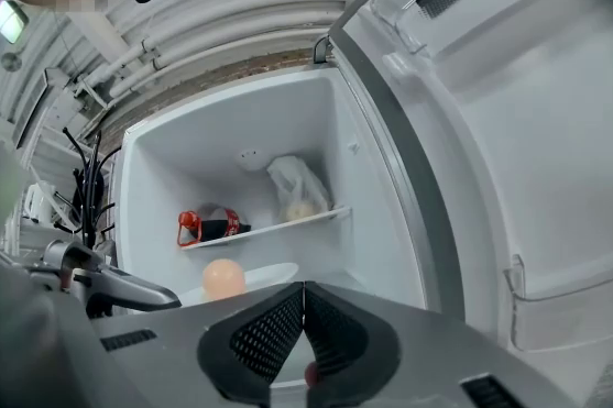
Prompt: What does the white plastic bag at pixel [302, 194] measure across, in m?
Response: 0.128 metres

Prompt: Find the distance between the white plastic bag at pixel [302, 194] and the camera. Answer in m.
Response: 0.466 metres

